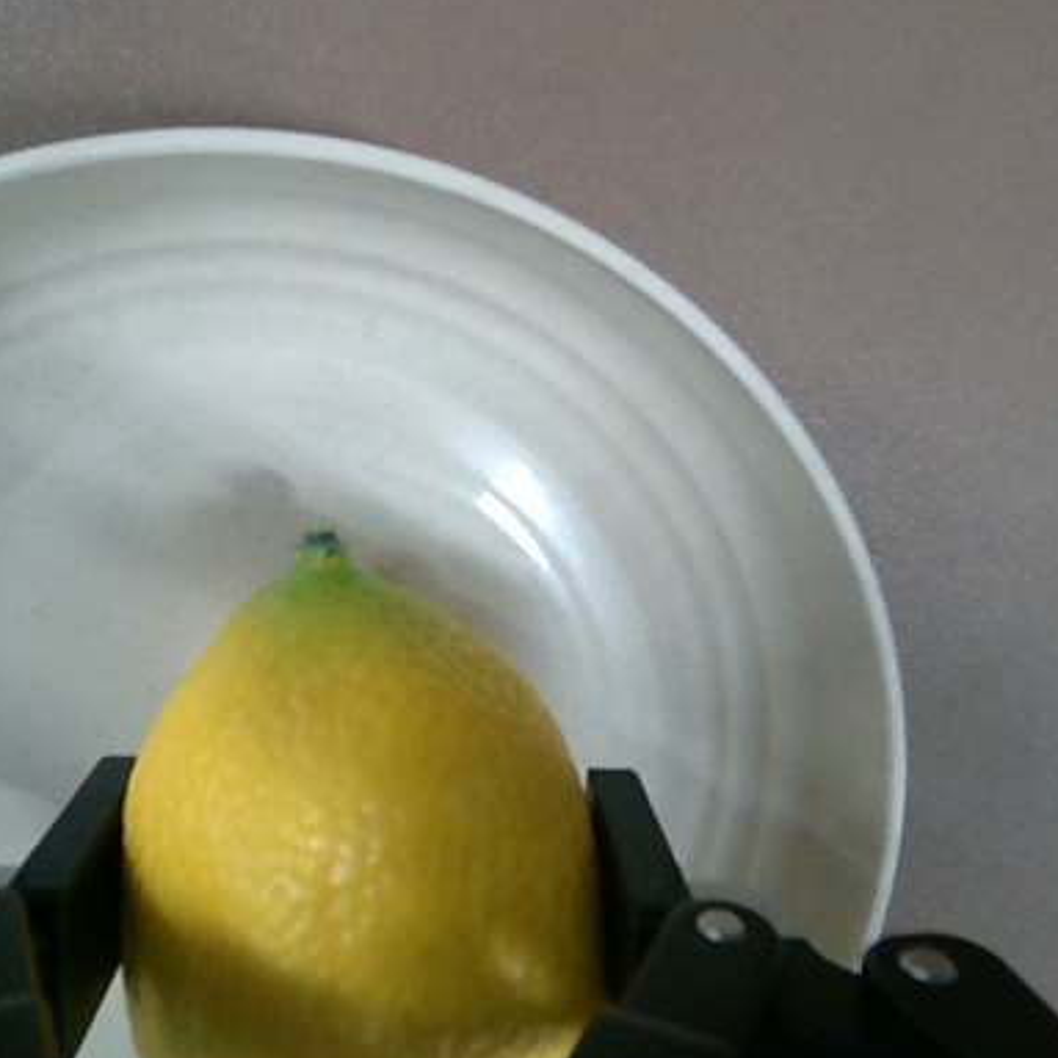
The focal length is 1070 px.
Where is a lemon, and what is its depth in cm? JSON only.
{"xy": [363, 896], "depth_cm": 11.5}
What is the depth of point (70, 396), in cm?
15.2
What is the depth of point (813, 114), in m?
0.17
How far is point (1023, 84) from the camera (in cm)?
16.8
